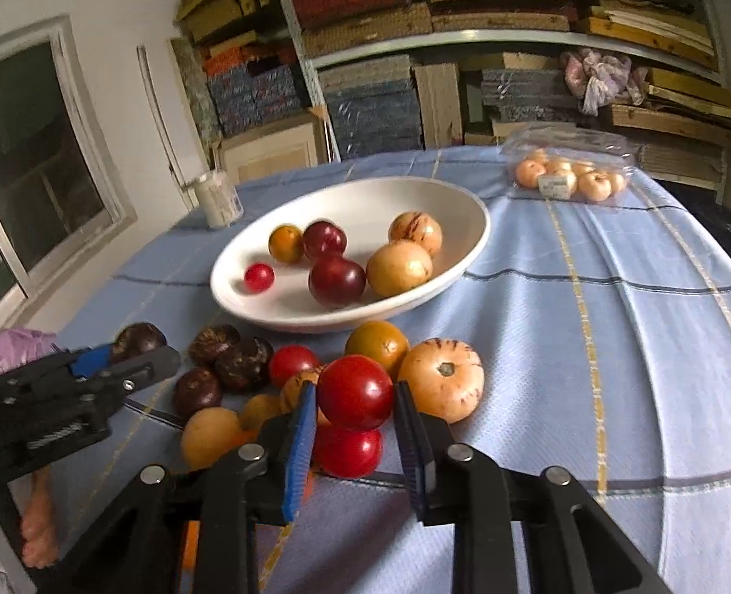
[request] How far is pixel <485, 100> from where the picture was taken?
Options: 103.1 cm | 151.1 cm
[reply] 103.1 cm
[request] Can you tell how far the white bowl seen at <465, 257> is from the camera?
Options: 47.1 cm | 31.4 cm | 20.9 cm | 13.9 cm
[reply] 20.9 cm
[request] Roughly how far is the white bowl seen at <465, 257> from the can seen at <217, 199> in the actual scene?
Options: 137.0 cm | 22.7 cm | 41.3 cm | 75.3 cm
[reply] 41.3 cm
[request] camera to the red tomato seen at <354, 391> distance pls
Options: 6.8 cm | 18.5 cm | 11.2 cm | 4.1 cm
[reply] 11.2 cm
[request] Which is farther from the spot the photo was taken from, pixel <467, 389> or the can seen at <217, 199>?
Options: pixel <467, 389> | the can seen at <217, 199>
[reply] the can seen at <217, 199>
